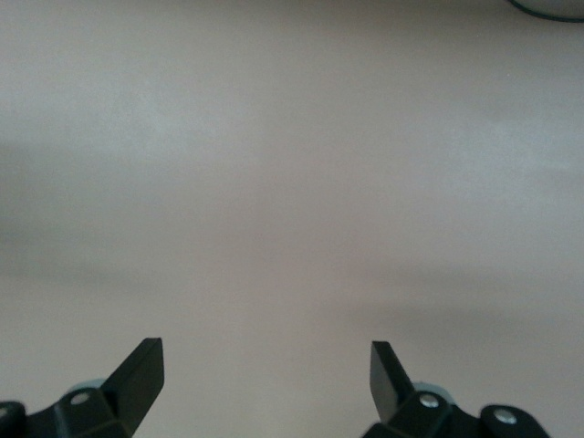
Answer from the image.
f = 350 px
1. what is distance between the spot at pixel (x=257, y=318) and the spot at pixel (x=2, y=180)
(1) 0.24 m (2) 0.47 m (3) 0.12 m
2
2. distance from camera to the spot at pixel (x=2, y=180)?
(1) 1.13 m (2) 2.23 m (3) 0.57 m
3
3. depth of the spot at pixel (x=46, y=126)
(1) 1.15 m (2) 0.56 m
2
4. What's the depth of the spot at pixel (x=451, y=339) in this frame?
(1) 0.59 m (2) 1.12 m
1
5. Can you tell how far the spot at pixel (x=257, y=318) is from the camera?
(1) 0.38 m (2) 0.59 m
2
6. Calculate the distance from the spot at pixel (x=308, y=267) to the spot at pixel (x=46, y=126).
(1) 0.71 m (2) 0.48 m
2
7. Judging from the image, how far is the spot at pixel (x=357, y=280) from the spot at pixel (x=451, y=339)?
(1) 0.39 m (2) 0.19 m
2
8. How much distance separates the camera from the spot at pixel (x=357, y=280)?
(1) 0.33 m (2) 0.58 m
2
